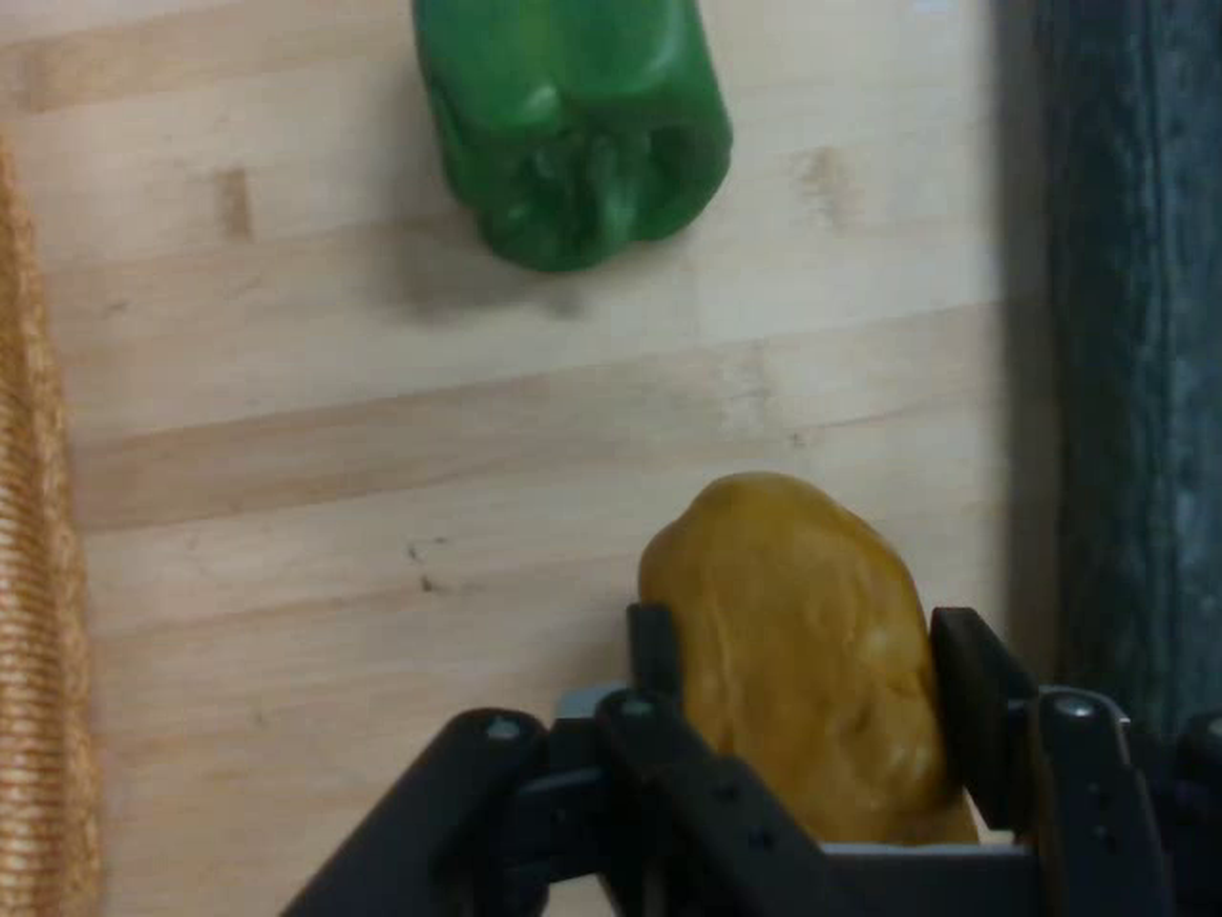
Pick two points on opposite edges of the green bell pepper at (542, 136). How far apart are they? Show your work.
True span ≈ 6.5 cm
Edges: (438, 136), (732, 136)
Span in the image = 732 - 438 = 294 px
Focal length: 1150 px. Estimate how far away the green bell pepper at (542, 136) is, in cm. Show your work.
Distance from the camera = focal length × true span / span in the image = 1150 × 6.5 / 294 = 25.4 cm
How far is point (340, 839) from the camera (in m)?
0.266
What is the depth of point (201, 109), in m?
0.311
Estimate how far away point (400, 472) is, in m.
0.284
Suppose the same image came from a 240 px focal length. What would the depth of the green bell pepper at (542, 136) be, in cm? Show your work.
Distance from the camera = focal length × true span / span in the image = 240 × 6.5 / 294 = 5.3 cm
